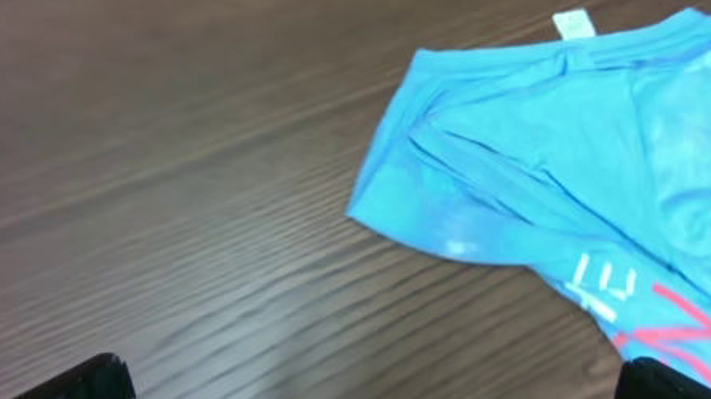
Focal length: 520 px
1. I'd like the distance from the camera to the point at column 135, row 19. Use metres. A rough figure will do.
0.34 m
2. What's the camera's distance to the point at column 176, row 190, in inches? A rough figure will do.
12 in
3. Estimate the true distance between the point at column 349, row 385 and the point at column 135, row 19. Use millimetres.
263 mm
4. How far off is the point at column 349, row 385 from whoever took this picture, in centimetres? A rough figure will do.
28 cm
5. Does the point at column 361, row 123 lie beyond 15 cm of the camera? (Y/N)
Y
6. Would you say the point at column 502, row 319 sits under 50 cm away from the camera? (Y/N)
Y
